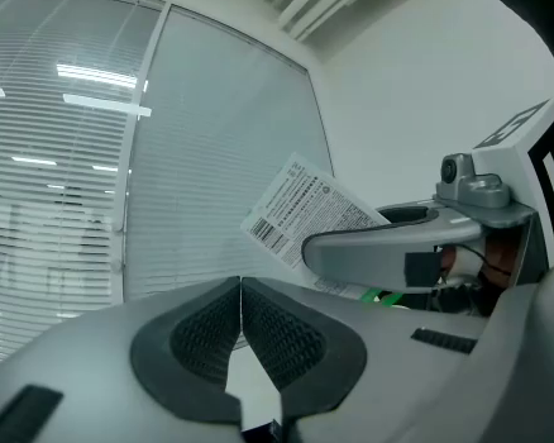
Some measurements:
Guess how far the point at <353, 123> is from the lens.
1157 millimetres.
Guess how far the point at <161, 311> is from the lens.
66 millimetres.
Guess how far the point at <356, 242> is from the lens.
107 millimetres.
